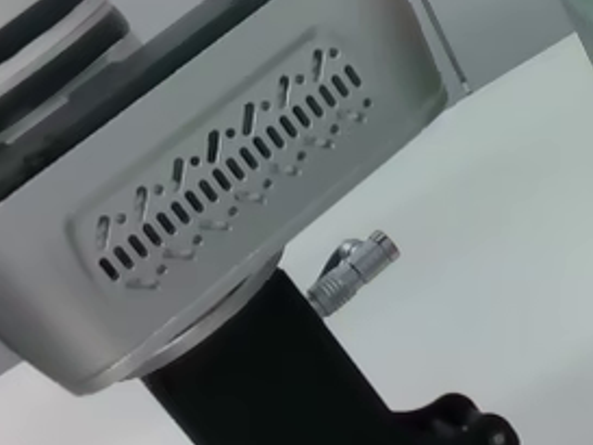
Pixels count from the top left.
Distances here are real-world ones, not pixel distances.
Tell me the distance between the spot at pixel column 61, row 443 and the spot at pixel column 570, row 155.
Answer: Around 27.1 centimetres
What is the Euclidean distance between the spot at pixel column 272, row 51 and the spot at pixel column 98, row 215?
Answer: Around 4.8 centimetres
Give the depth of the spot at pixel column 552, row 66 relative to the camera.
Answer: Around 71.4 centimetres
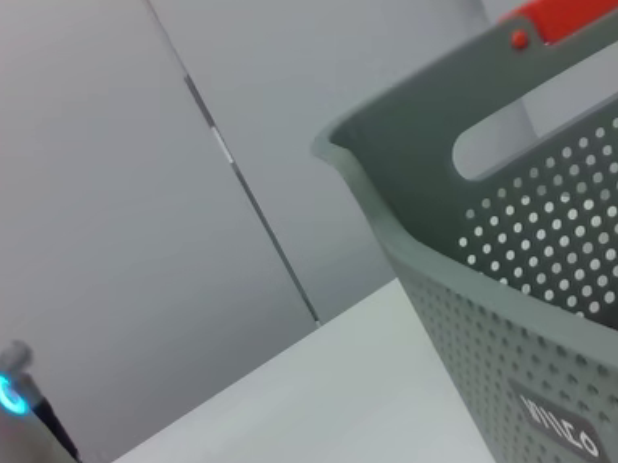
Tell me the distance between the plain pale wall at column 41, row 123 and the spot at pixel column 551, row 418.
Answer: Around 52.6 centimetres
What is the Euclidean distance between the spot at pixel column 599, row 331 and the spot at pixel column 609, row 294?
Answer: Around 27.3 centimetres
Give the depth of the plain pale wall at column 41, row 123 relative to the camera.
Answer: Around 74.2 centimetres
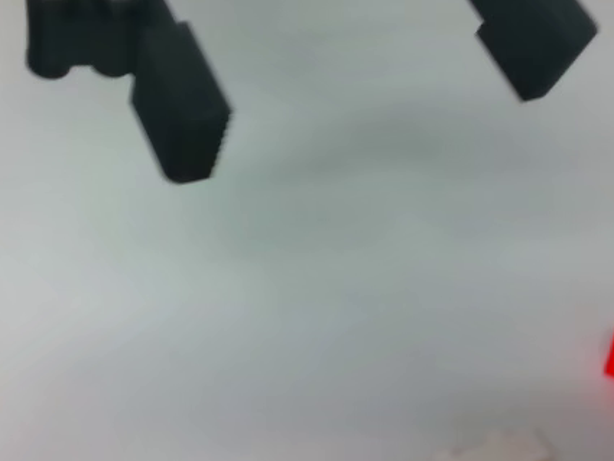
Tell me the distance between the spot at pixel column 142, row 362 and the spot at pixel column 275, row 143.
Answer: Around 11.2 centimetres
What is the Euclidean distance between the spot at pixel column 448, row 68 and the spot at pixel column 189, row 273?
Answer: Around 15.3 centimetres
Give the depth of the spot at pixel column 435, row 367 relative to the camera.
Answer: Around 25.9 centimetres
